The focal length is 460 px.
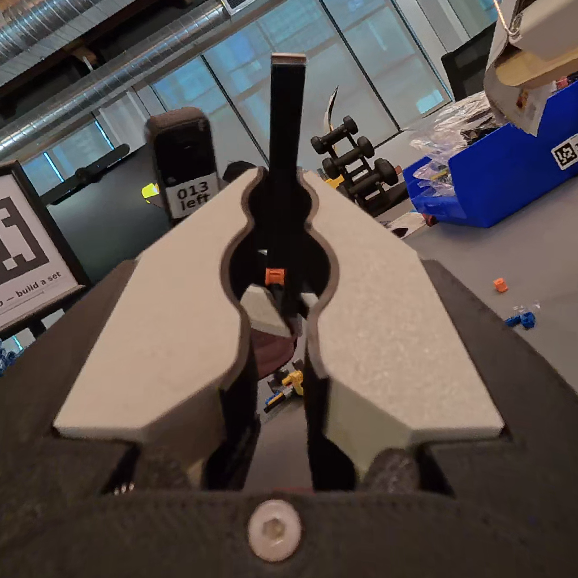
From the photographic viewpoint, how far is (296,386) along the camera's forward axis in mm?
435

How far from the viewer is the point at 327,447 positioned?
0.33m

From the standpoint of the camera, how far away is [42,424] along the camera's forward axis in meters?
0.07

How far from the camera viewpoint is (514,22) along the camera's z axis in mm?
189

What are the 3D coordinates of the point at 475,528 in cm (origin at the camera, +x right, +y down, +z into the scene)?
(2.0, 2.5, 5.5)

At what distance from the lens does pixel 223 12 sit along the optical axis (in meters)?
4.06

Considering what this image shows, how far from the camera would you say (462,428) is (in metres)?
0.07

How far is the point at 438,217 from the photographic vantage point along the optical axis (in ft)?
2.33

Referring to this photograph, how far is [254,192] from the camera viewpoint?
11.6 centimetres

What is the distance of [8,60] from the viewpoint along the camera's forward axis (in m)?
3.01

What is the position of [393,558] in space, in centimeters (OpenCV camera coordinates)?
(1.1, 2.7, 5.3)

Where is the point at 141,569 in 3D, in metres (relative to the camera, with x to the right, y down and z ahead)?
(-0.015, 0.027, 0.052)
